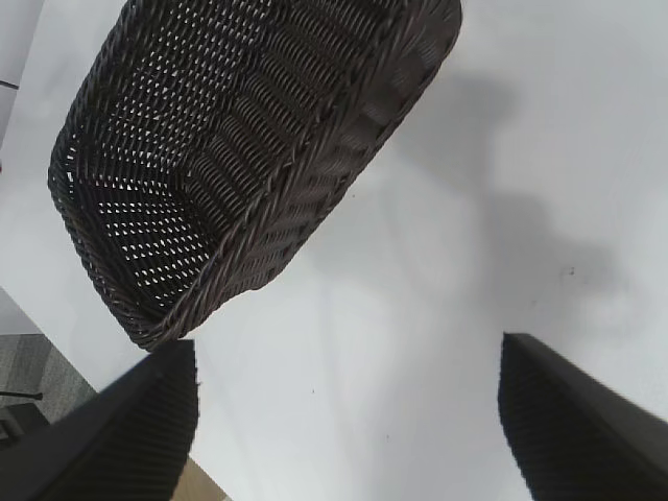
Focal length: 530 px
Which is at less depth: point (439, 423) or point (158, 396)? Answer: Point (158, 396), I think.
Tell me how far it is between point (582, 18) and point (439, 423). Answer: Just about 24.0 centimetres.
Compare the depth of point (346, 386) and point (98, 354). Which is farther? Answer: I think point (98, 354).
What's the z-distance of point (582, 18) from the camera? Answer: Looks like 30.1 centimetres.
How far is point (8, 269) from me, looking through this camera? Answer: Its depth is about 54.5 centimetres.
